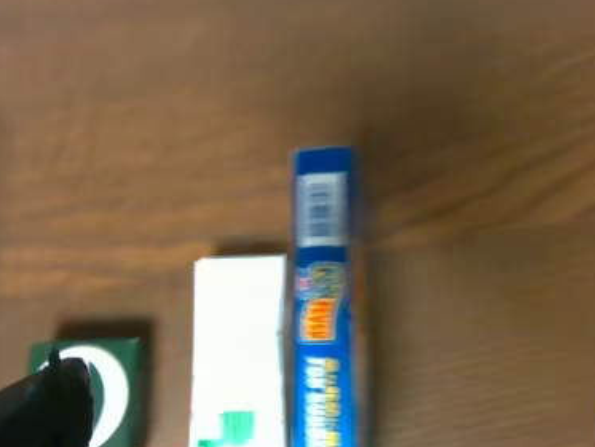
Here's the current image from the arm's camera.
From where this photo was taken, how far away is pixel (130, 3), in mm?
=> 395
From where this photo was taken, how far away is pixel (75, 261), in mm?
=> 347
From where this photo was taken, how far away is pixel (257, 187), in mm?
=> 346
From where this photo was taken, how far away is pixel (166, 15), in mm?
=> 389
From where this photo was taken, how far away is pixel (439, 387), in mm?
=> 301
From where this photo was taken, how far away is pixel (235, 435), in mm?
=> 282
